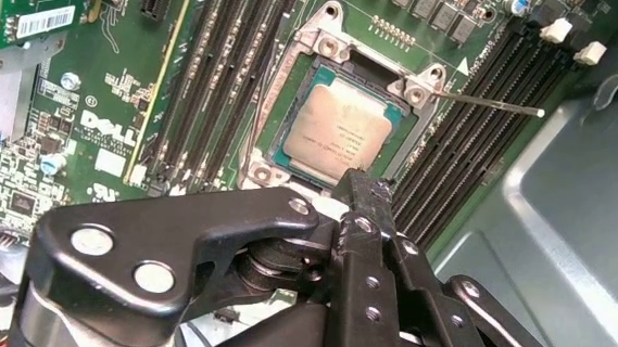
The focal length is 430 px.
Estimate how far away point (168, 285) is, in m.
0.068
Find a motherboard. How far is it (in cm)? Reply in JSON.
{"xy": [194, 77], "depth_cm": 19.5}
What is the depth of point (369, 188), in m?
0.155
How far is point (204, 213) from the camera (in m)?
0.090
